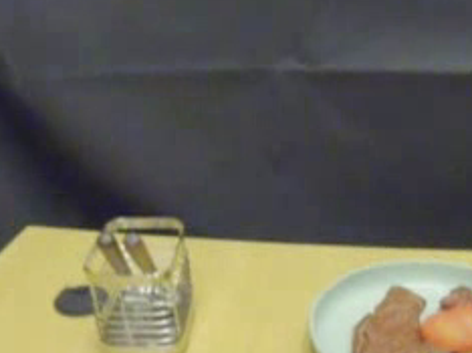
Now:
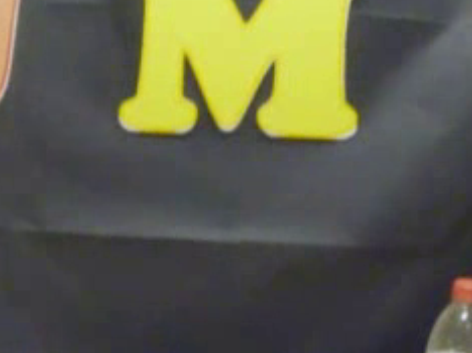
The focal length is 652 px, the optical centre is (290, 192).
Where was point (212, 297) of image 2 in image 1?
out of view
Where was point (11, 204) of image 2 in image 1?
[282, 44]
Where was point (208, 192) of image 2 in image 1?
out of view
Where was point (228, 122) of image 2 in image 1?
out of view
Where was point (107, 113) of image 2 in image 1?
out of view
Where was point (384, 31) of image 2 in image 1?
out of view
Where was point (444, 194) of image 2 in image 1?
out of view
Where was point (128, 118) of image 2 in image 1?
out of view
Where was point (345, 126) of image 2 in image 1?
out of view
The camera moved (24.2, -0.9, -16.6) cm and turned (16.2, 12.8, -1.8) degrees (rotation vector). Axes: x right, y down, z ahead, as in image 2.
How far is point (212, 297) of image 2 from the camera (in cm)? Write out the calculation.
Match in image 1: out of view, so can't triangulate
Estimated depth: about 95.3 cm
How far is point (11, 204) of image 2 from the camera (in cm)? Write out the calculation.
Match in image 1: (282, 44)
Lens distortion: too large to triangulate
Estimated depth: about 90.4 cm
